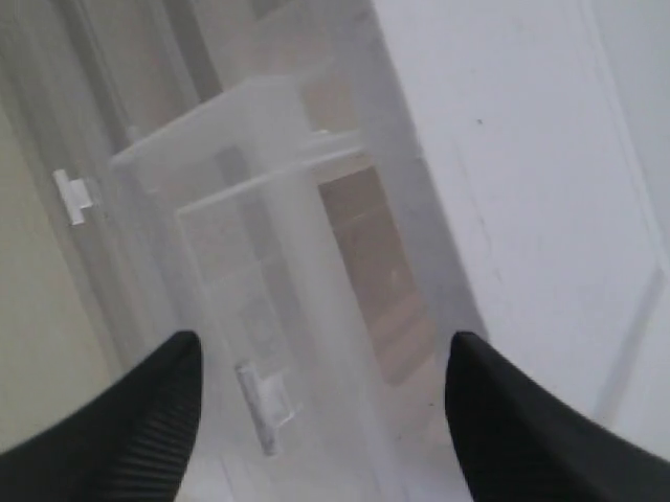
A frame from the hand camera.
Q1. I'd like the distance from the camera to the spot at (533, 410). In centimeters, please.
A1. Somewhere near 8.3 centimeters.

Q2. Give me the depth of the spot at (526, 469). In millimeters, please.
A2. It's 79 millimeters away.

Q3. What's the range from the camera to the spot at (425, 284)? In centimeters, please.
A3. Its depth is about 15.1 centimeters.

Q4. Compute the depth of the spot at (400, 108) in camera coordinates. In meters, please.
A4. It's roughly 0.135 meters from the lens.

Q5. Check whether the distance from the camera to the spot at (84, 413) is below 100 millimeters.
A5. Yes

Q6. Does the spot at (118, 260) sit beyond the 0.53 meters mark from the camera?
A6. No

